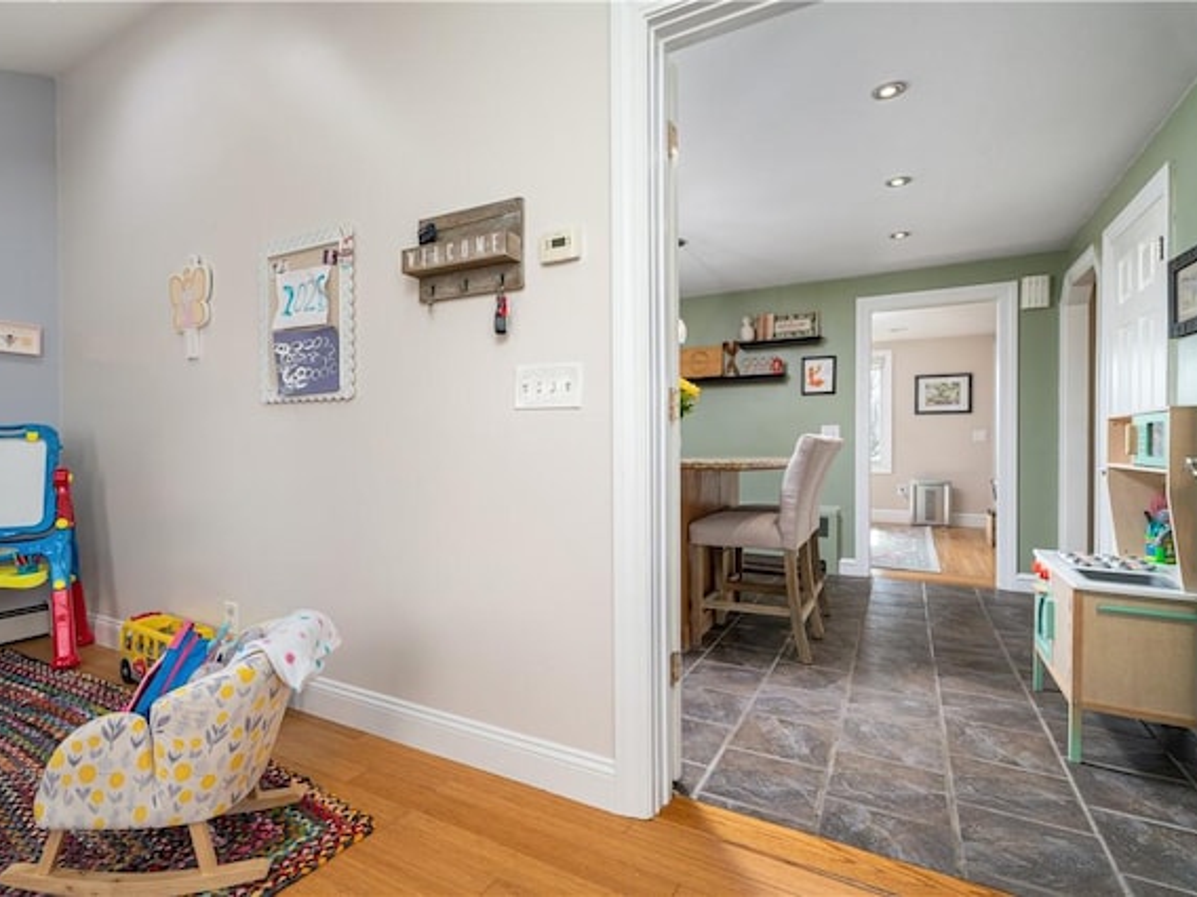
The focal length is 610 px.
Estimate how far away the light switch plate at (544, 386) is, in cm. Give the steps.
Opposite edges: (514, 386), (582, 386)
Physical size ≈ 19.1 cm
Size in pixels = 582 - 514 = 68 px
Depth = focal length * physical size / size in pixels = 610 * 19.1 / 68 = 171.3 cm
